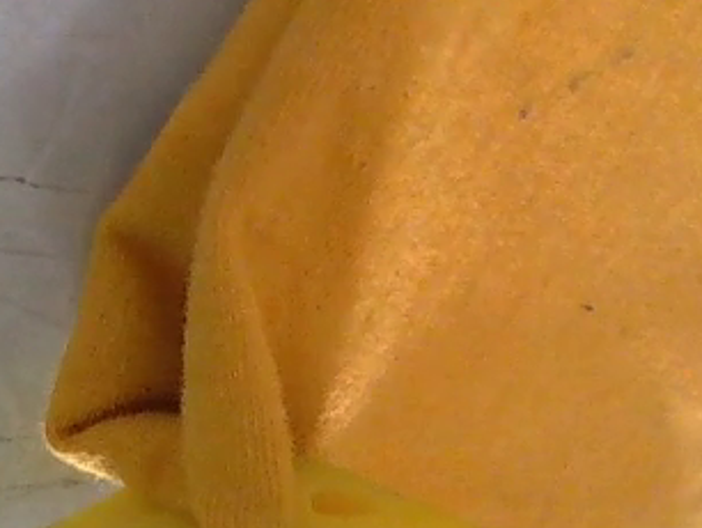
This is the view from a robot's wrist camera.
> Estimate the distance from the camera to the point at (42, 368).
Approx. 8.4cm
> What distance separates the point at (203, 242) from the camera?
Approx. 7.9cm
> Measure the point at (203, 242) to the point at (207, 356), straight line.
Approx. 1.0cm
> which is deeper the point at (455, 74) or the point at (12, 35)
The point at (455, 74)
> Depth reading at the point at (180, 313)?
Approx. 8.6cm
